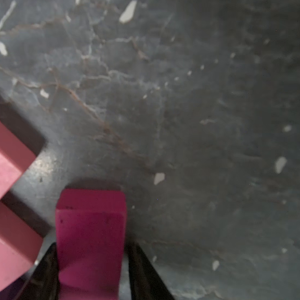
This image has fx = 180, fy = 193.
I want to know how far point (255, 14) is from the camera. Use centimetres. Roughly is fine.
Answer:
7 centimetres.
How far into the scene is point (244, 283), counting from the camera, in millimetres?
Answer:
119 millimetres.
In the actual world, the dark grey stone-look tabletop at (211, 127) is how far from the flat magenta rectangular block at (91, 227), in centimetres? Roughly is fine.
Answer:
6 centimetres.
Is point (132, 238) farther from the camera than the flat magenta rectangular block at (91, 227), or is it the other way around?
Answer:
Point (132, 238).
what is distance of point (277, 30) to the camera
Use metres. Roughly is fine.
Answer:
0.08 metres.
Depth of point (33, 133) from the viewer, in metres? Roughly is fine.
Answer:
0.07 metres.
